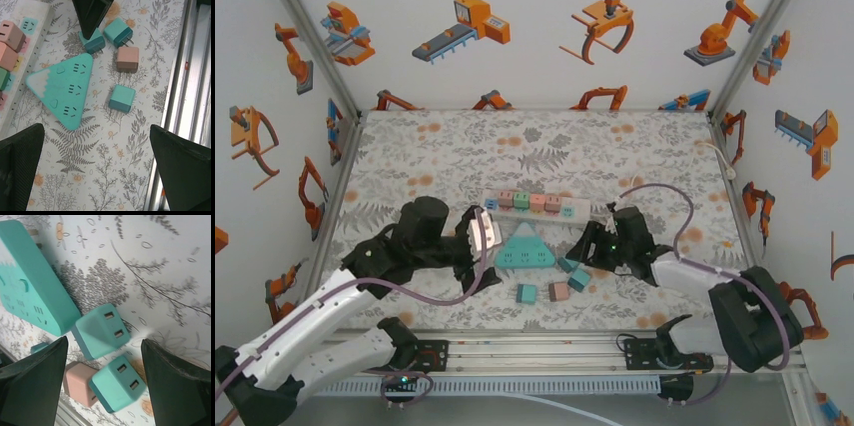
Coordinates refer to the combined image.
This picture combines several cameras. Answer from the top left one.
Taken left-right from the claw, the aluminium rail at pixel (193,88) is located 7.4 inches to the right.
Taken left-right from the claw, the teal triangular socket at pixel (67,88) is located 2.1 inches to the left.
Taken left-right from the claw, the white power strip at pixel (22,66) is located 5.9 inches to the left.
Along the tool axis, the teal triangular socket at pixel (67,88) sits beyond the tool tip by 6.0 inches.
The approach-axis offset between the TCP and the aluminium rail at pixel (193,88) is 6.3 inches.
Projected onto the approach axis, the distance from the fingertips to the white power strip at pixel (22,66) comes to 8.0 inches.
